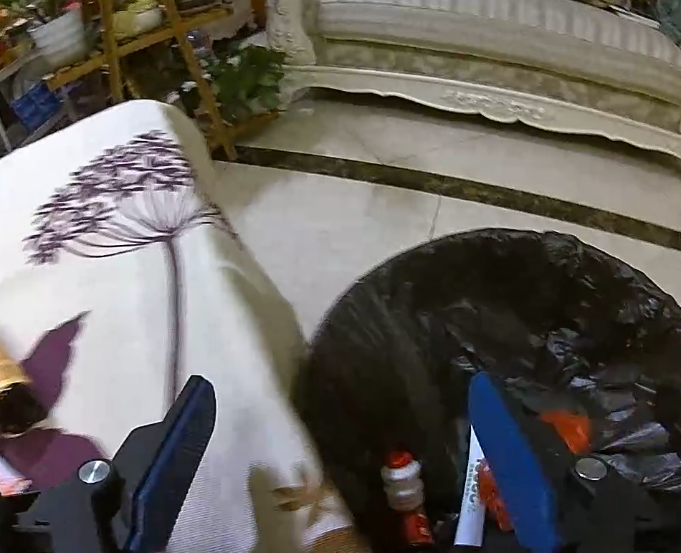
Which is nearer to the camera, would you say: the covered table at pixel (107,248) or the sofa at pixel (479,26)?
The covered table.
Which is nearer to the camera, would you say: the point at (261,94) or the point at (249,529)?
The point at (249,529).
Which is nearer to the camera, would you say: the point at (651,538) or the point at (482,236)?
The point at (651,538).
Which is nearer to the camera, would you say: the point at (434,112) or the point at (484,252)?
The point at (484,252).
What is the depth value of the point at (193,321)? Use cm. Round it.
About 16 centimetres.
How much distance lies between the covered table at pixel (107,248) and the sofa at pixel (479,26), point to point? Use cm. Round it.
About 128 centimetres.
